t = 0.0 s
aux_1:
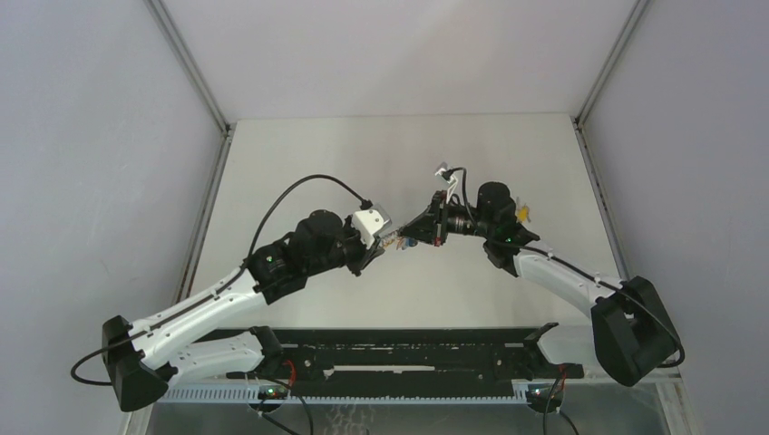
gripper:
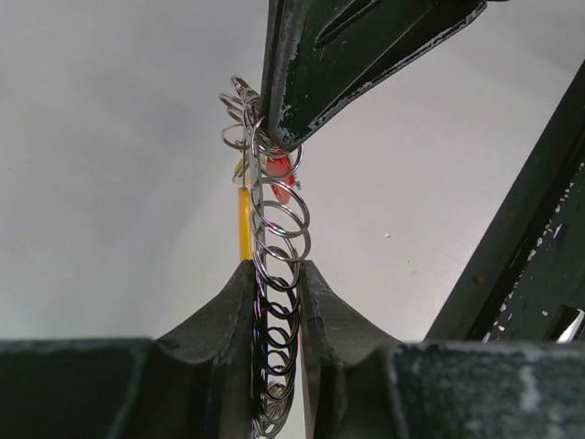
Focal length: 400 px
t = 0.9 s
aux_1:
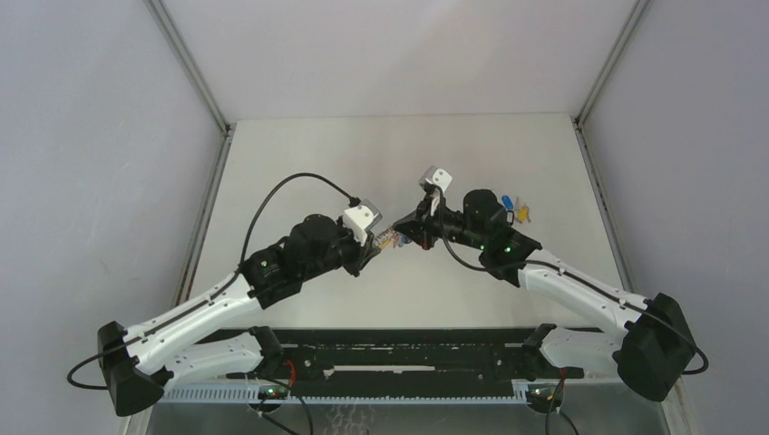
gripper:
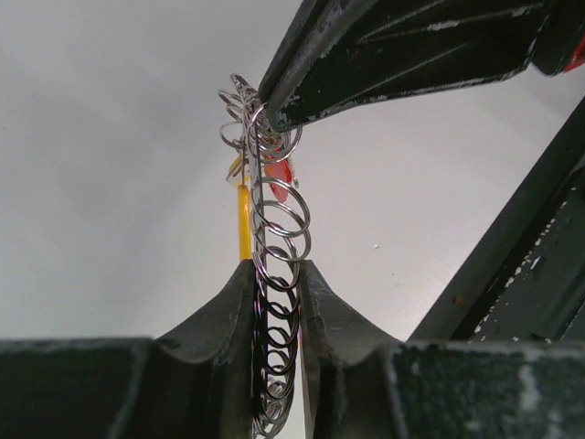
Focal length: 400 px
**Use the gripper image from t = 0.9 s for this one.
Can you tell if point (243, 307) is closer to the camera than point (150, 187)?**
yes

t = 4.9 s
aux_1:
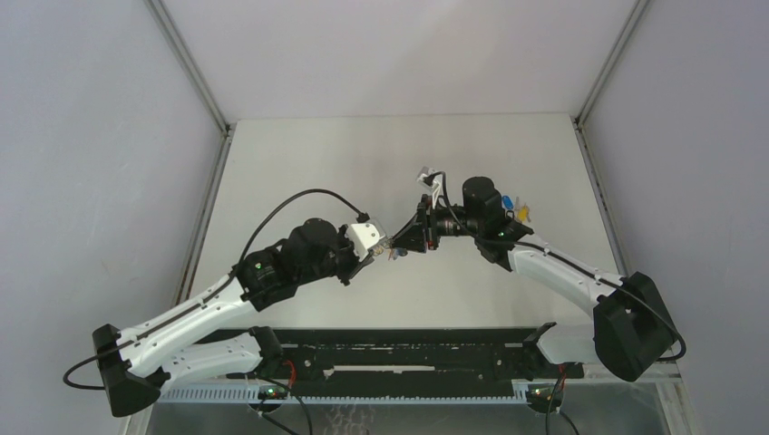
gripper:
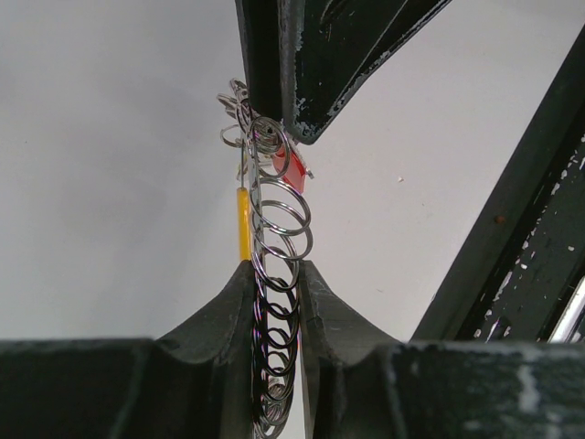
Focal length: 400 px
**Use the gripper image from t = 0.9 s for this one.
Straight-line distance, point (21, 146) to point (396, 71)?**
distance from point (21, 146) to point (396, 71) is roughly 37.2 cm

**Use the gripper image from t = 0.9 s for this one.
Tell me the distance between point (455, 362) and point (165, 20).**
The straight-line distance between point (455, 362) and point (165, 20) is 45.1 cm.

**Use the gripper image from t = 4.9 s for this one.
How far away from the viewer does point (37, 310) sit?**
Seen from the camera, point (37, 310) lies at a depth of 36.1 cm.

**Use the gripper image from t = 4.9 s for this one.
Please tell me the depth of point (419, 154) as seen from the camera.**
The z-distance from the camera to point (419, 154) is 34.0 cm.

